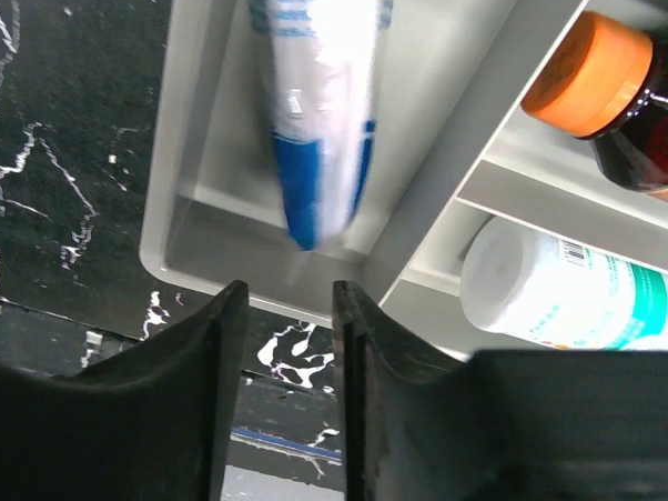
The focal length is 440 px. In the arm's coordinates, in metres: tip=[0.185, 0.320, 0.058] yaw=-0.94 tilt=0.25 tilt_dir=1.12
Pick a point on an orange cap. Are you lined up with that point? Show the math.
Orange cap: pixel (593, 78)
Spot straight below the gripper: (304, 218)
Offset right in the image: about 0.075 m
Offset up in the image: about 0.073 m
Image right, in the arm's axes = (cos(yaw), sin(yaw)) = (cos(-0.94), sin(-0.94)) = (0.590, -0.808)
Image up, in the arm's axes = (-sin(yaw), cos(yaw)) = (0.808, 0.590)
Move = offset right * image right + offset up * image up = 0.075 * (0.590, -0.808) + 0.073 * (0.808, 0.590) = (0.103, -0.018) m
New position = tip + move = (0.185, 0.320) + (0.103, -0.018) = (0.288, 0.302) m
Distance to move = sqrt(0.103^2 + (-0.018)^2) = 0.105 m
Lined up (within 0.02 m)? 0.105 >= 0.02, so no
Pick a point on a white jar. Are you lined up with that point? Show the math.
White jar: pixel (536, 287)
Spot straight below the gripper: (304, 218)
Offset right in the image: about 0.081 m
Offset up in the image: about 0.008 m, ignoring height (the point only appears below the landing spot because of the viewpoint)
Image right, in the arm's axes = (cos(yaw), sin(yaw)) = (cos(-0.94), sin(-0.94)) = (0.590, -0.808)
Image up, in the arm's axes = (-sin(yaw), cos(yaw)) = (0.808, 0.590)
Move = offset right * image right + offset up * image up = 0.081 * (0.590, -0.808) + 0.008 * (0.808, 0.590) = (0.054, -0.061) m
New position = tip + move = (0.185, 0.320) + (0.054, -0.061) = (0.239, 0.259) m
Distance to move = sqrt(0.054^2 + (-0.061)^2) = 0.081 m
Lined up (within 0.02 m)? 0.081 >= 0.02, so no
